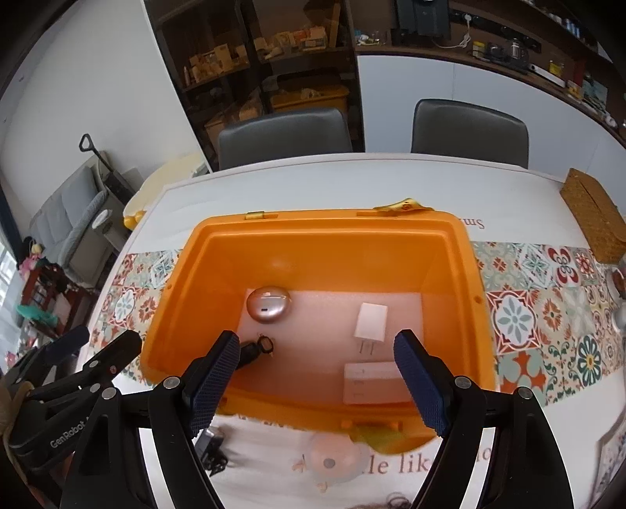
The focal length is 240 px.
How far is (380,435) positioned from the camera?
0.110 m

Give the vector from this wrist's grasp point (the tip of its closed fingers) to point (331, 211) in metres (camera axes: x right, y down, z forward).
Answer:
(0.013, -0.094, 0.105)

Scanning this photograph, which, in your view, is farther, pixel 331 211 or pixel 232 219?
pixel 232 219

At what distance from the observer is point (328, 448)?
204mm

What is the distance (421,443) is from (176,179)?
1595 mm

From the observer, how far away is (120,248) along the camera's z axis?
1441 millimetres

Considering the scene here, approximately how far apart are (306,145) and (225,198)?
0.250 m

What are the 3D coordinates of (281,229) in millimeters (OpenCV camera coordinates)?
(-37, -42, 248)

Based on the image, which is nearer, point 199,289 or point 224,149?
point 199,289

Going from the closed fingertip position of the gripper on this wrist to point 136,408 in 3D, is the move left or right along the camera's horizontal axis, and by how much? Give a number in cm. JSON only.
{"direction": "left", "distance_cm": 6.5}

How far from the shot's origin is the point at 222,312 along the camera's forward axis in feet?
0.961

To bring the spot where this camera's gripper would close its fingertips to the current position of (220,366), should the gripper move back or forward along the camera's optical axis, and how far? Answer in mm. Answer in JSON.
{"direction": "back", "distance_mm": 41}

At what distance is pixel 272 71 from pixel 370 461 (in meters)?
1.745

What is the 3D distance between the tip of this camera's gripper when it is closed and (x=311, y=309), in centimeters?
19.7

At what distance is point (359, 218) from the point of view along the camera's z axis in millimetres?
225

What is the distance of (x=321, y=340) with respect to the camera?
299mm

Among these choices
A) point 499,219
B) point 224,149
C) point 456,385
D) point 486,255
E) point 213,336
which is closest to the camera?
point 456,385

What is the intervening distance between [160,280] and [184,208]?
23.2cm

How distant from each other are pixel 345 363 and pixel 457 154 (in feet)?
1.961

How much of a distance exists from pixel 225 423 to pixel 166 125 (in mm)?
1782

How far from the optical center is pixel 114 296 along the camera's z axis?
428 mm

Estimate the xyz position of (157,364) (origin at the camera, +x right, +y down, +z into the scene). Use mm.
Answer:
(-150, 89, 177)

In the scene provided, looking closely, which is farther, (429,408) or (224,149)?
(224,149)

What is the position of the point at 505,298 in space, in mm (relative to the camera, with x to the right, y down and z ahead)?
(291, 45, 288)

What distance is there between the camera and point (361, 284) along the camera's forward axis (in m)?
0.308

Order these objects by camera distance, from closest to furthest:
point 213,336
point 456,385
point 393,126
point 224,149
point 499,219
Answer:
point 456,385 < point 213,336 < point 499,219 < point 224,149 < point 393,126

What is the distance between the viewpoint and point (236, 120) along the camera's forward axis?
1.065 metres
